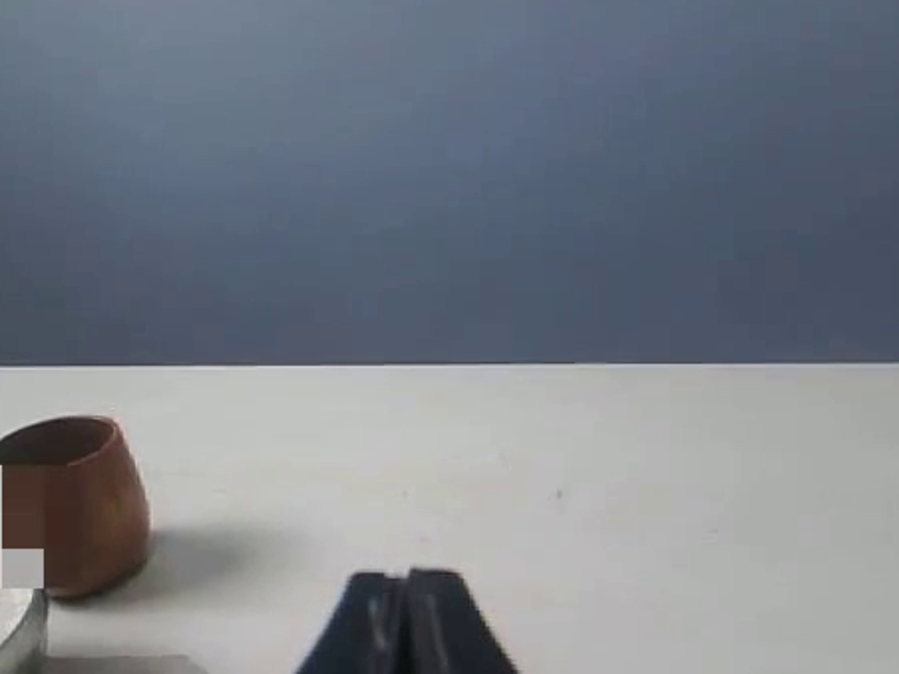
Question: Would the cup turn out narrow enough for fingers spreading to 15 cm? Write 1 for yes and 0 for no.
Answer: 1

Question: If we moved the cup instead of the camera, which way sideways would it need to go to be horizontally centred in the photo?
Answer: right

